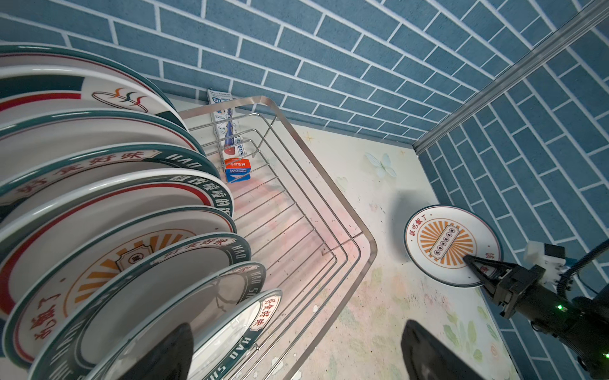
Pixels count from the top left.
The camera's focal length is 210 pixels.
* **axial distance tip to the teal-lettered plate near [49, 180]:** 63 mm
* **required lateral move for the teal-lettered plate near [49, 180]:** left
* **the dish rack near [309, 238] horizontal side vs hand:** right
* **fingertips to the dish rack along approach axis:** 293 mm
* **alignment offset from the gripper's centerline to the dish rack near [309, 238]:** right 31 mm, down 154 mm
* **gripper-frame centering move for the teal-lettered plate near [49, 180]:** left 148 mm, up 44 mm
